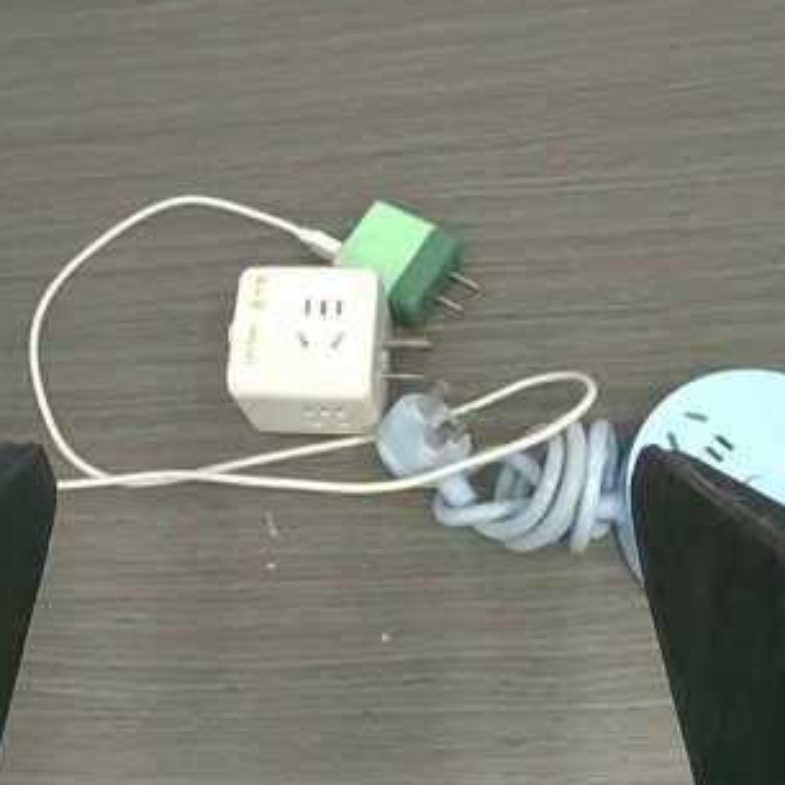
Does the round blue socket at [773, 457] sit sideways between the green adapter and the image's right edge?
yes
To move the view from the green adapter over to the round blue socket at [773, 457], should the frame pan right or left?
right
To drag a selection box from the center of the round blue socket at [773, 457] to the center of the green adapter in top-origin pixel coordinates, would the y displacement be negative or positive?
negative
